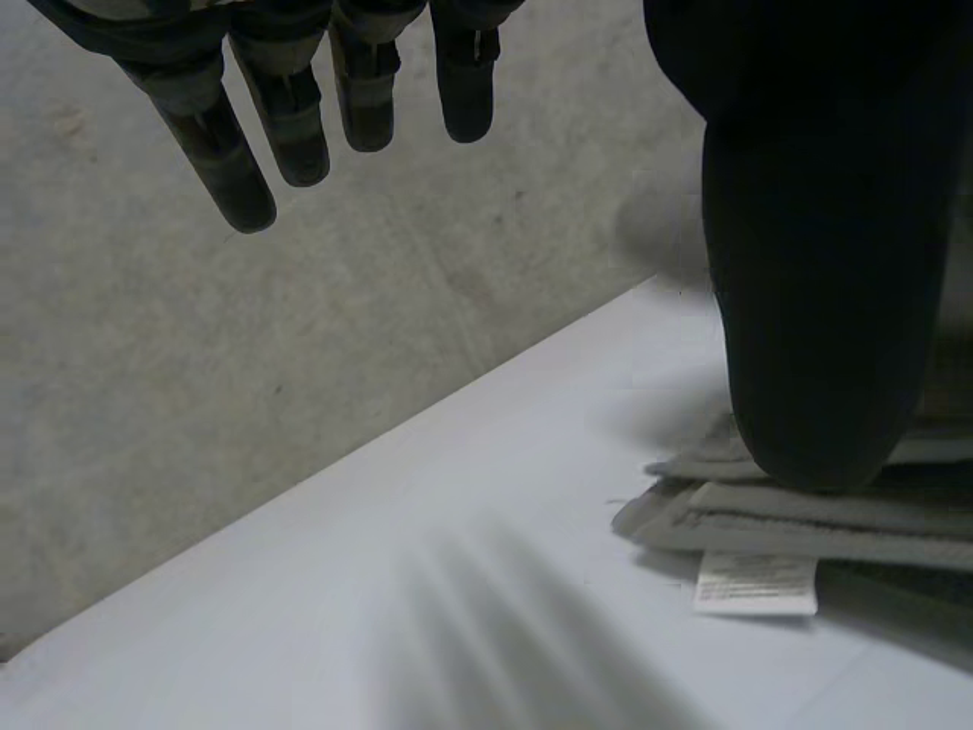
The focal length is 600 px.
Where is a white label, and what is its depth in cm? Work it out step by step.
Location: (756, 581)
Edge pixels: (696, 582), (816, 590)
Span in the image = √((816 - 696)² + (590 - 582)²) = 120 px
Real span ≈ 4.3 cm
Distance from the camera = focal length · real span / span in the image = 600 · 4.3 / 120 = 21.5 cm
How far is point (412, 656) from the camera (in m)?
0.276
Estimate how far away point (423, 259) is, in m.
0.676
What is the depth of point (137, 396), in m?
0.593
